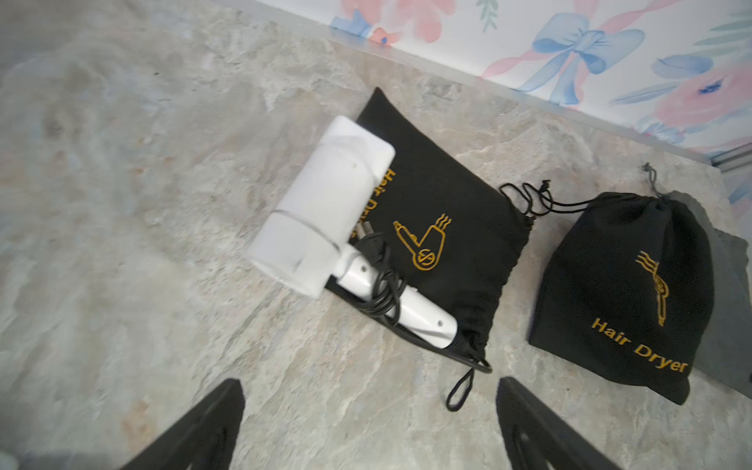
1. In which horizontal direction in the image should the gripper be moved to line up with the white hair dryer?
left
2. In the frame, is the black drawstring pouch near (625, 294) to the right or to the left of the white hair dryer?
right
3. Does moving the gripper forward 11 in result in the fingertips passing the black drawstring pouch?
yes
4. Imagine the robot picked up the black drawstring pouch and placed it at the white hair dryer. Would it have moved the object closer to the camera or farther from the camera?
closer
